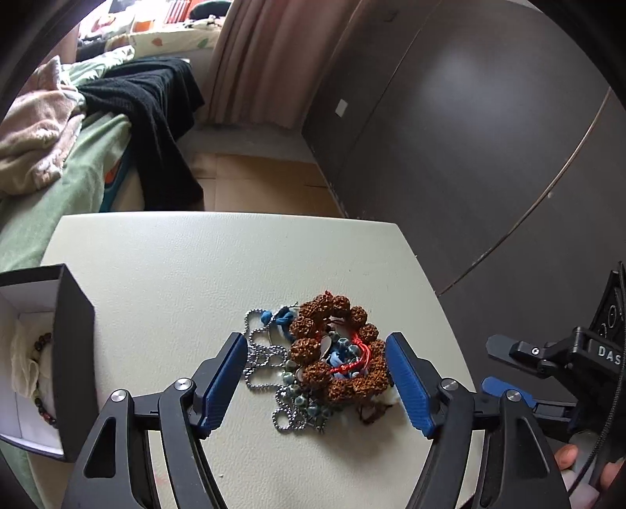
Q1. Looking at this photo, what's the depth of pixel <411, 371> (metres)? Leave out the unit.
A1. 0.082

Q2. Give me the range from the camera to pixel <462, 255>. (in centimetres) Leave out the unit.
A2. 55.6

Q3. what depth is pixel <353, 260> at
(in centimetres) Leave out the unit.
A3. 25.6

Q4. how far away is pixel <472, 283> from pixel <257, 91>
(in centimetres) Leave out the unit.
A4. 144.5

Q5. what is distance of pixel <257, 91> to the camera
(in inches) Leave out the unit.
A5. 43.2

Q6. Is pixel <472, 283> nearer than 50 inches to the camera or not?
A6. yes

